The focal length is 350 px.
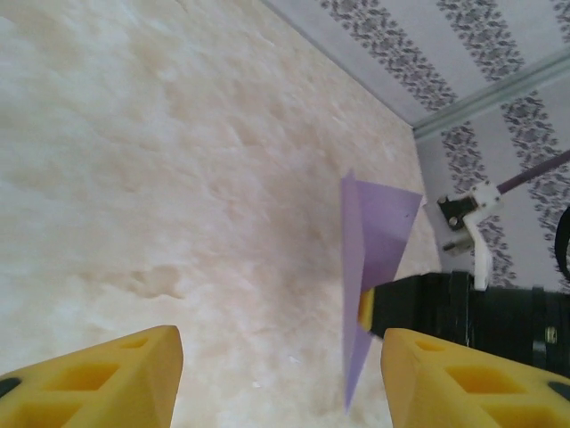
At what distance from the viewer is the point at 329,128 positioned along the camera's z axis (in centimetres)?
54.0

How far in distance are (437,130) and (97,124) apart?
79.9 cm

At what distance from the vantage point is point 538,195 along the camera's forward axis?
676 mm

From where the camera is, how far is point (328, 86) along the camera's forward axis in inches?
22.82

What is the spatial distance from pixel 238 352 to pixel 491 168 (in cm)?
70.3

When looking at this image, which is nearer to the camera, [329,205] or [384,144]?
[329,205]

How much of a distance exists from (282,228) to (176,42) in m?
0.228

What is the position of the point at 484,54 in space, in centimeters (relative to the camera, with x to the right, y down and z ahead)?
(40.7, -32.0, 68.5)

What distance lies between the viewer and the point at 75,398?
0.193ft

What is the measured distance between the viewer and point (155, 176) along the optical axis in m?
0.301

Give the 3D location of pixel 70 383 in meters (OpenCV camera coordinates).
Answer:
(-0.042, 0.034, 0.070)

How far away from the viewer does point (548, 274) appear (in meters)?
0.634

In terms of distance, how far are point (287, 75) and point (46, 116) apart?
33.3cm

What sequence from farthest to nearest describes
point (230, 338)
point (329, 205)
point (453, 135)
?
1. point (453, 135)
2. point (329, 205)
3. point (230, 338)

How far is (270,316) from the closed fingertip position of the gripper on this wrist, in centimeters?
26.1

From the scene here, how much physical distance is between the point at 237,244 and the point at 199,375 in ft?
0.398

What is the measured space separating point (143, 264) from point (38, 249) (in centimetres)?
7.1

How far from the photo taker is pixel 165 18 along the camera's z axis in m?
0.363

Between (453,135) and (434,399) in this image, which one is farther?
(453,135)

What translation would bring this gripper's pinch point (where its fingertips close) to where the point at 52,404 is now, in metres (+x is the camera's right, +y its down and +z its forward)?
(-0.039, -0.003, -0.035)

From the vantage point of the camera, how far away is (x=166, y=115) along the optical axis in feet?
1.078

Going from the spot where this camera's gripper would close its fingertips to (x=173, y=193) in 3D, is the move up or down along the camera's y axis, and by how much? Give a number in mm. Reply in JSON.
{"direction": "up", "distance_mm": 55}

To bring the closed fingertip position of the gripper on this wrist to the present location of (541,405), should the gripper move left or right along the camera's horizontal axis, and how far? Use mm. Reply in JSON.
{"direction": "right", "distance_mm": 43}

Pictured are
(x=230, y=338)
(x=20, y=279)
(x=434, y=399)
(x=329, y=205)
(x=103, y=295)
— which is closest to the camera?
(x=434, y=399)

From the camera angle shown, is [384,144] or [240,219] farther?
[384,144]

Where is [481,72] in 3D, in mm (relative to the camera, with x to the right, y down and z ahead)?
(426, -304, 730)

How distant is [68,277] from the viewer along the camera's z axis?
0.761 ft
